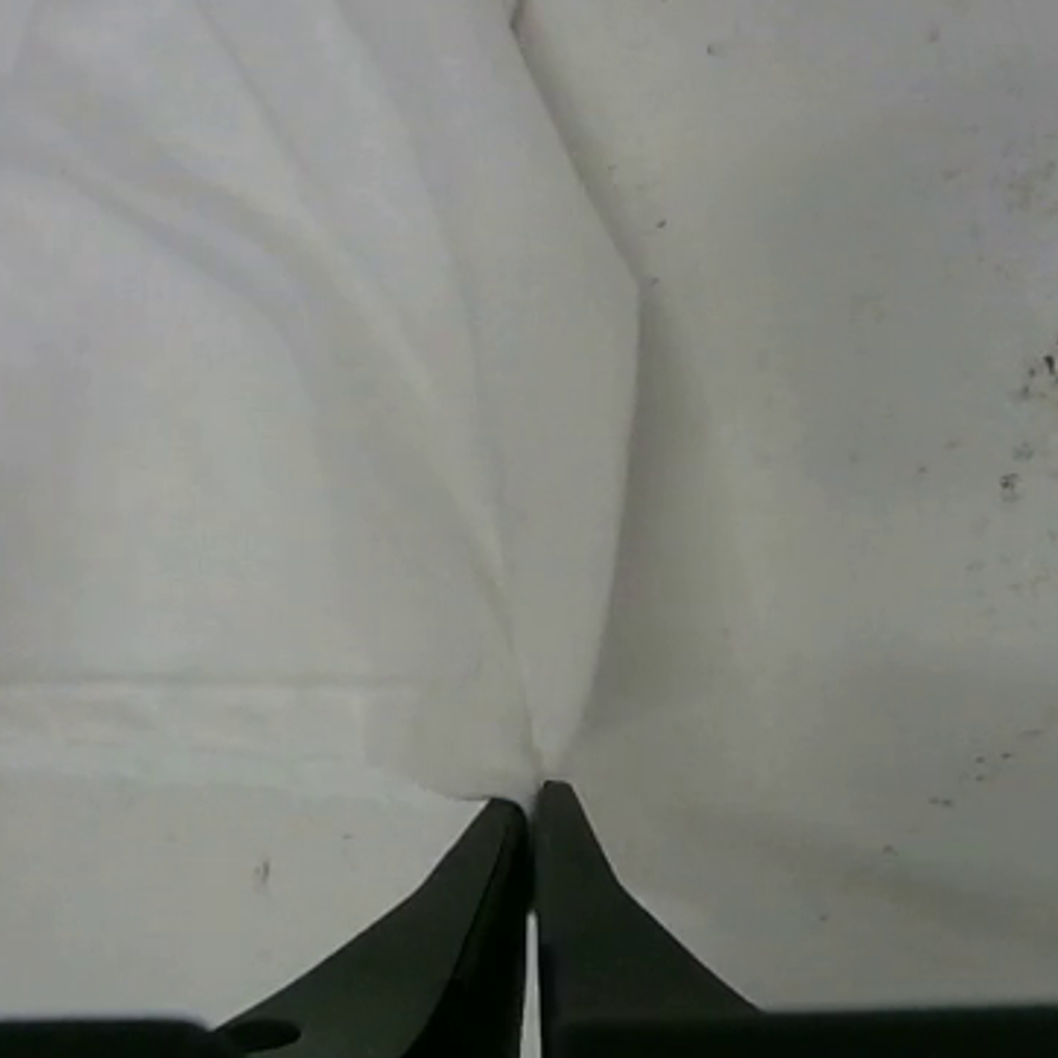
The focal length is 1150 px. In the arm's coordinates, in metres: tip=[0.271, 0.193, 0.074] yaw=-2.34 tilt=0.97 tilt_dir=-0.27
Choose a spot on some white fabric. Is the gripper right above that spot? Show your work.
White fabric: pixel (211, 302)
Spot straight below the gripper: (740, 756)
Error right in the picture ≈ -0.129 m
Error up in the picture ≈ 0.095 m
Picture right, in the arm's axes = (cos(yaw), sin(yaw)) = (cos(-2.34), sin(-2.34)) = (-0.696, -0.718)
Picture up, in the arm's axes = (-sin(yaw), cos(yaw)) = (0.718, -0.696)
Move = error right · picture right + error up · picture up = -0.129 · (-0.696, -0.718) + 0.095 · (0.718, -0.696) = (0.158, 0.027) m
Target = tip + move = (0.271, 0.193) + (0.158, 0.027) = (0.429, 0.220) m
Length of the move = √(0.158² + 0.027²) = 0.160 m
Lined up (within 0.02 m)? 0.160 ≥ 0.02, so no
